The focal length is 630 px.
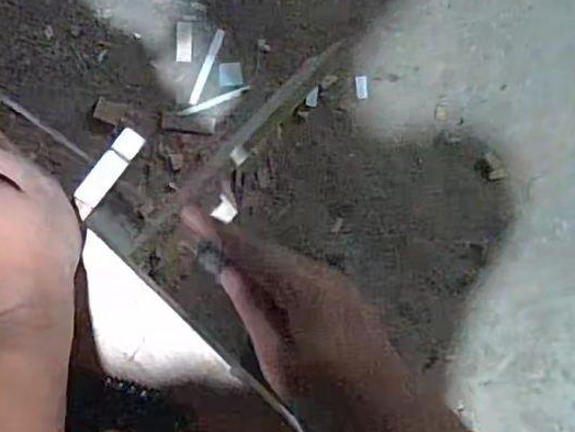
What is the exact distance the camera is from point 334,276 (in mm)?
1192

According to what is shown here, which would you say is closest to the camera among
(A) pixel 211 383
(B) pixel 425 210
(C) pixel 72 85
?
(A) pixel 211 383

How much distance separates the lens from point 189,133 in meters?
1.113

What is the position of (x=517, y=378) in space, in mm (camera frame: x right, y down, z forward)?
(449, 315, 1270)

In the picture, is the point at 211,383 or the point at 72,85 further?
the point at 72,85

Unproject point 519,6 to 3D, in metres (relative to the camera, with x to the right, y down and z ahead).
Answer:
(0.440, -0.397, 1.176)

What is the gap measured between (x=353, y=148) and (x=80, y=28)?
0.535m

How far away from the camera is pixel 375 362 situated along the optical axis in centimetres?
121.9

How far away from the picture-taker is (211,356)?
42.4 cm

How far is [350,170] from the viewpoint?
116.9 cm

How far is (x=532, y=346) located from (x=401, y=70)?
598 millimetres

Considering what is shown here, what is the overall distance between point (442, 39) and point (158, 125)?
1.796 feet

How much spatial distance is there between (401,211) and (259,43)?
41.0 cm

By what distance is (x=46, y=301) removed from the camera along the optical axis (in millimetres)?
353

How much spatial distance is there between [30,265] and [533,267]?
3.524ft

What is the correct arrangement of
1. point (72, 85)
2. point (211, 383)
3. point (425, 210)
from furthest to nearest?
point (425, 210), point (72, 85), point (211, 383)

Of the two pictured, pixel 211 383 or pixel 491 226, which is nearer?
pixel 211 383

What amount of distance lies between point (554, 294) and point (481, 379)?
0.722 ft

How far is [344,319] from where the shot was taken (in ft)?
3.972

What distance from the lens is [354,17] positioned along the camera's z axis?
1114mm

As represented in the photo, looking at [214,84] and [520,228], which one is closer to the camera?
[214,84]

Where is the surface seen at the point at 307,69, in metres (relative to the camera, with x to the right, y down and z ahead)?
(0.037, -0.266, 1.129)

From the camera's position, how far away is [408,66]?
114.8cm
